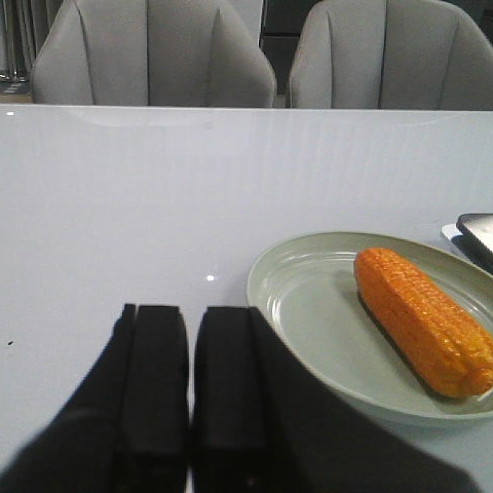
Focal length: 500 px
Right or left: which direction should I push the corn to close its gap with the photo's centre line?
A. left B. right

A. left

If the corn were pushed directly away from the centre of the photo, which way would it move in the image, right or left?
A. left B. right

B. right

